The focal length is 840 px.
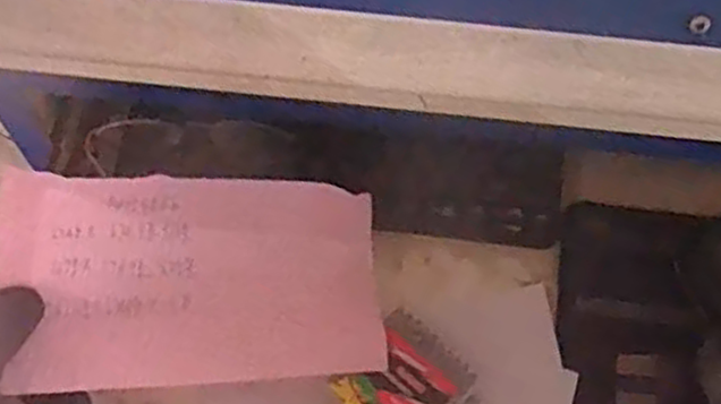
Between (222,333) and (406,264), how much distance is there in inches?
4.98

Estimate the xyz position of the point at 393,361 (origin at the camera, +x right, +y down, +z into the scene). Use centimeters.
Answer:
(1.9, 9.1, 48.0)

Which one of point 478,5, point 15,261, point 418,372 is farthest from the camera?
point 418,372

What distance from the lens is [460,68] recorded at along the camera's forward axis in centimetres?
37.3

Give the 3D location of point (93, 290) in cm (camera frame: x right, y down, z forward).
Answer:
(-13.7, 4.5, 43.5)

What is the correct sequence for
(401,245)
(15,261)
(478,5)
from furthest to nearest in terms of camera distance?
(401,245)
(15,261)
(478,5)

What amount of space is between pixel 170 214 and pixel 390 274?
145mm

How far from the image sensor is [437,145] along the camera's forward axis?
0.534 m

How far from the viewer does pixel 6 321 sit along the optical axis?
0.409 meters

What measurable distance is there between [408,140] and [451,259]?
80 mm

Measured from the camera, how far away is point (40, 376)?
41.5 centimetres

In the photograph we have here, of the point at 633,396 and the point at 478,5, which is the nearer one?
the point at 478,5

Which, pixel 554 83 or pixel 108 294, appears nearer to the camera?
pixel 554 83

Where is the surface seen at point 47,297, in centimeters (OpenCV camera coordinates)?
(-15.6, 4.7, 42.2)

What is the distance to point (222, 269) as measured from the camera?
1.545ft

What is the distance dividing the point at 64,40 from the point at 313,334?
0.672 feet

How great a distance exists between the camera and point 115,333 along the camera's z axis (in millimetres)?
439

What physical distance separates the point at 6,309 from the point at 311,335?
0.160 m

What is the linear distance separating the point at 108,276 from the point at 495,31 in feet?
0.767

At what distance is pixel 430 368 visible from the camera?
480mm

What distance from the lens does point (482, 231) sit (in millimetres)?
525

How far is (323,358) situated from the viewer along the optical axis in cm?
47.6

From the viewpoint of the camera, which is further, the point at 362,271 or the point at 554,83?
the point at 362,271
